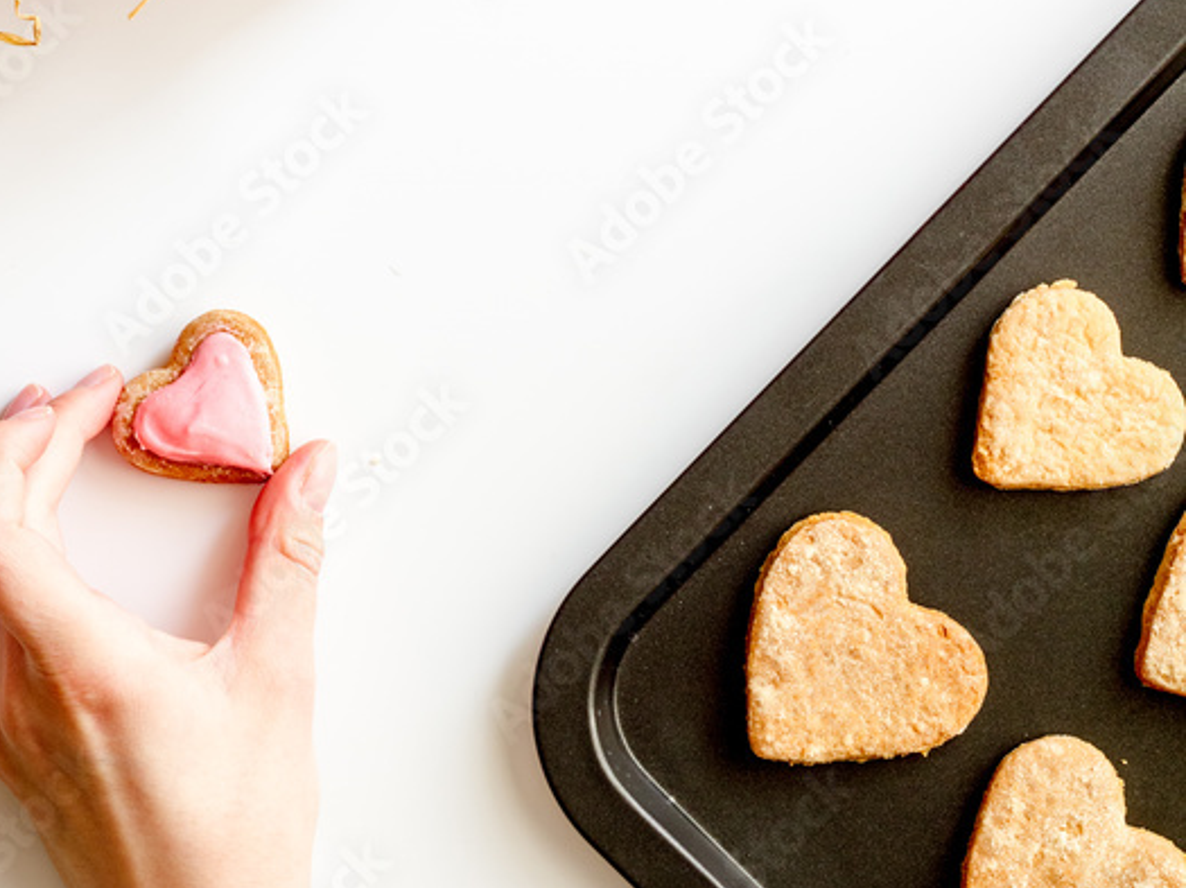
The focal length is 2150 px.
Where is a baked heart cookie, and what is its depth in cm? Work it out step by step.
Location: (852, 651)
Edge pixels: (782, 536), (913, 753)
Span in pixels = sqrt((913 - 782)**2 + (753 - 536)**2) = 253 px
True span ~ 6.2 cm
Depth = focal length * true span / span in pixels = 2150 * 6.2 / 253 = 52.7 cm
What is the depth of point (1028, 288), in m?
0.524
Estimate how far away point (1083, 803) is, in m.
0.522
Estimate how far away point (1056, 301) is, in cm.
52.1
